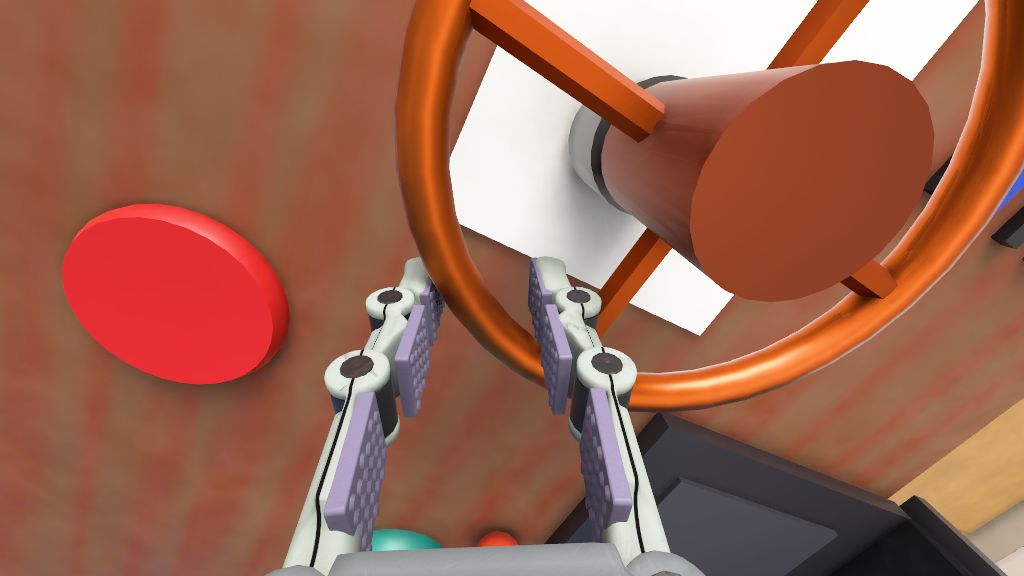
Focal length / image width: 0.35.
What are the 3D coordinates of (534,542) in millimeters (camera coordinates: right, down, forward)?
(21, 243, 366)

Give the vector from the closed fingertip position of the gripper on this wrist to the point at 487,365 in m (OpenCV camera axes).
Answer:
(-0.008, 0.048, 0.133)

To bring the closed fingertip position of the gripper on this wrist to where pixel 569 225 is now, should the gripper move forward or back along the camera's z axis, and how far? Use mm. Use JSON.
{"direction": "forward", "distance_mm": 87}

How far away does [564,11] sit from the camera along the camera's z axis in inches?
7.11

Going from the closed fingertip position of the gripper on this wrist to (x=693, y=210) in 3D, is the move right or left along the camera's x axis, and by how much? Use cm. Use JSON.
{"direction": "right", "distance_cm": 4.9}

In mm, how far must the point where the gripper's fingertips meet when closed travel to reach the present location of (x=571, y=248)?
108

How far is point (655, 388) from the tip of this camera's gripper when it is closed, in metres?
0.075

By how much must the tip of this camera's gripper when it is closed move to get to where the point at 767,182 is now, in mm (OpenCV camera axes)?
(64, -29, -57)

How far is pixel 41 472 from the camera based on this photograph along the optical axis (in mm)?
296

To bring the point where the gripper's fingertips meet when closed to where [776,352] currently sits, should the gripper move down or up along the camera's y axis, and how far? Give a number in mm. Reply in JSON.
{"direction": "down", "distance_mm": 19}

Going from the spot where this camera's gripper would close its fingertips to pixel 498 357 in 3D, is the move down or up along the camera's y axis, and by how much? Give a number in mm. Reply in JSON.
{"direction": "down", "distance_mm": 19}

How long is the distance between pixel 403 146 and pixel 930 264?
0.178 meters

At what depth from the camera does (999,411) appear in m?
0.318

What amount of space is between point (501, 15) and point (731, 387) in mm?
150

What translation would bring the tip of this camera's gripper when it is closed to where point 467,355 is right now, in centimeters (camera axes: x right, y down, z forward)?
(-2.2, 4.0, 12.8)

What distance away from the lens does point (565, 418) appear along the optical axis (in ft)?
0.977

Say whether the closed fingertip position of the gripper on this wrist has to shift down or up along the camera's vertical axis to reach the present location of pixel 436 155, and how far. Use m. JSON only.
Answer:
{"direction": "up", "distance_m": 0.044}

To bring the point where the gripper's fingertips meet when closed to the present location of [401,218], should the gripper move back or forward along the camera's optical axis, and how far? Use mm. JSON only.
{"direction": "forward", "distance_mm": 83}

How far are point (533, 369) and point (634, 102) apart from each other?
92 millimetres

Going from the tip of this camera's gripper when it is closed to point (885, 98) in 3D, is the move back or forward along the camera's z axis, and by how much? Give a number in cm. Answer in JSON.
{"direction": "back", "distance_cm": 6.4}
